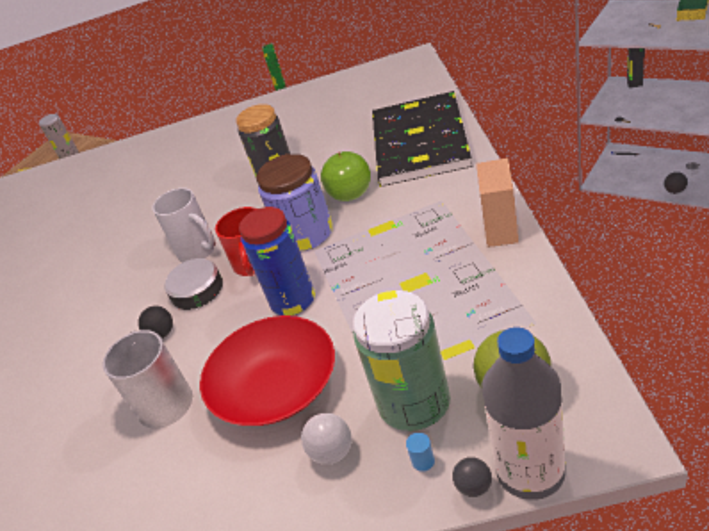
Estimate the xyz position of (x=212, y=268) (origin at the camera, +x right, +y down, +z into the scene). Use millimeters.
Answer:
(-212, 4, 1071)

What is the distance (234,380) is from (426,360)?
0.968ft

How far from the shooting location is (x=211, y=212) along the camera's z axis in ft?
4.095

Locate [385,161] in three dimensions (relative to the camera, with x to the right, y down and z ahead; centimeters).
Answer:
(5.0, -17.1, 120.7)

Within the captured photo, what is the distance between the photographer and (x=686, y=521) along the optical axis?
156.6cm

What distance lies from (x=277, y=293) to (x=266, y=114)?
13.61 inches

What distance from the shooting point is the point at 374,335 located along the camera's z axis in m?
0.735

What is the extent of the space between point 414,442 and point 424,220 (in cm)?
42.2

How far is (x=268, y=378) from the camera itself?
922 mm

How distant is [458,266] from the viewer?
3.295ft

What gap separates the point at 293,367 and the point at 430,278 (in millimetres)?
227

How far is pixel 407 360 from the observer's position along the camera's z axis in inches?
28.93

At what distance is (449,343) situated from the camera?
90.4 cm

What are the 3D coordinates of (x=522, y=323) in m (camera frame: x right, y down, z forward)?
(0.206, 0.072, 0.902)

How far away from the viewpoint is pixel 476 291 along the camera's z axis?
961 mm

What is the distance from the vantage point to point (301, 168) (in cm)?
104.8

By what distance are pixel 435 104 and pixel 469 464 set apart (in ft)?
2.475
